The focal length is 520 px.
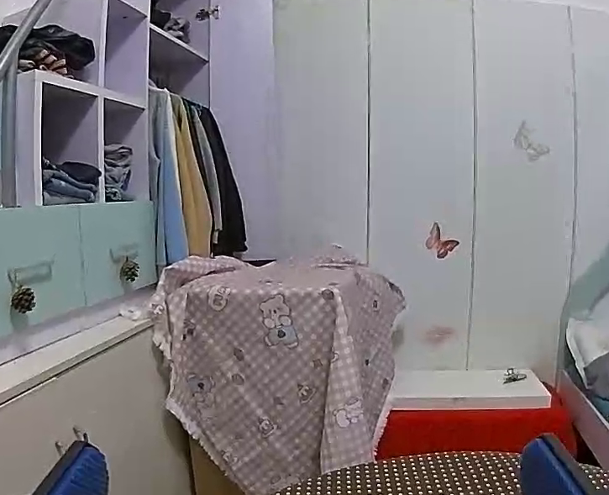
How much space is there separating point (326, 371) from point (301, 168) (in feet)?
3.09

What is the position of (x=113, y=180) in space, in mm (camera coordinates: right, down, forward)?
(-521, -191, 1354)

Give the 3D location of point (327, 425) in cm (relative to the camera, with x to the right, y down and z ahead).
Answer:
(5.3, 41.7, 117.2)

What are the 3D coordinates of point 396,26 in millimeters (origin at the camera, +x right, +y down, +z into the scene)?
(342, -849, 1842)

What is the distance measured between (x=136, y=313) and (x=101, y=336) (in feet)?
0.63

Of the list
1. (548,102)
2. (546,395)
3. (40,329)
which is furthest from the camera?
(548,102)

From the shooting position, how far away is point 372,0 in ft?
6.06

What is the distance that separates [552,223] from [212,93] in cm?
136.3

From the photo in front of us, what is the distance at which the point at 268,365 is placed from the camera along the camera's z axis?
1.26 metres

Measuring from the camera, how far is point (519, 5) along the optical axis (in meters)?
1.75

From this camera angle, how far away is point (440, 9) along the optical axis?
1806mm

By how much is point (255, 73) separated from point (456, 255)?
39.69 inches

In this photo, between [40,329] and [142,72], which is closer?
[40,329]

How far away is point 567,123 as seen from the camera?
5.734 feet

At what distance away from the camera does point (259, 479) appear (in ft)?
4.14

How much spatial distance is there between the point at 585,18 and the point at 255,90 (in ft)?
4.36

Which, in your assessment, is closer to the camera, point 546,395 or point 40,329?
point 40,329

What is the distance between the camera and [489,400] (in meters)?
1.59

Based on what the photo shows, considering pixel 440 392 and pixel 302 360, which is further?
pixel 440 392

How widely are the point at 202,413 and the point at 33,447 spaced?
58.9 centimetres

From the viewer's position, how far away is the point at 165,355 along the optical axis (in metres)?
1.26

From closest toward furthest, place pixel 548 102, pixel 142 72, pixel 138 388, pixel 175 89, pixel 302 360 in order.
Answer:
pixel 138 388 < pixel 302 360 < pixel 142 72 < pixel 548 102 < pixel 175 89

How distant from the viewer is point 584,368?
1.53 m
